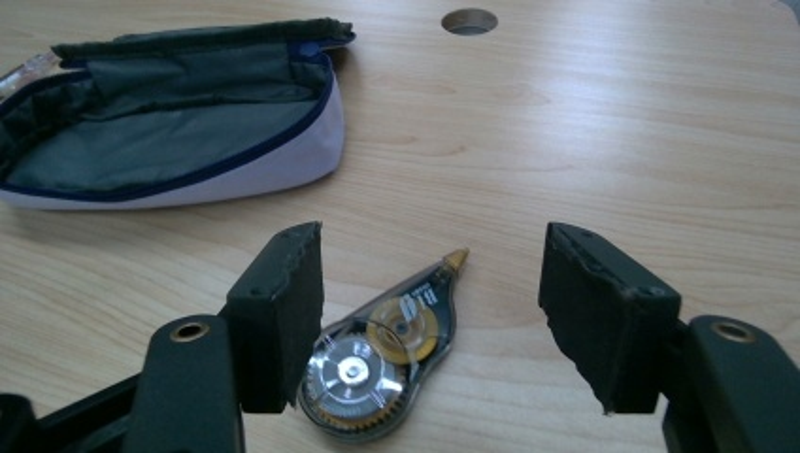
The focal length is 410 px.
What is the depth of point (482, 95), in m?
0.295
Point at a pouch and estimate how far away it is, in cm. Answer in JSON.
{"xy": [183, 117], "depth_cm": 29.2}
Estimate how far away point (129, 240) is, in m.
0.238
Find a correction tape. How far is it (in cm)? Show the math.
Pixel: (378, 352)
Edge pixels: (353, 312), (433, 365)
Apparent size = √((433 - 353)² + (365 - 312)²) = 96 px
True size ≈ 4.1 cm
Depth = focal length · true size / apparent size = 410 · 4.1 / 96 = 17.5 cm
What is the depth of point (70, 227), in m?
0.249
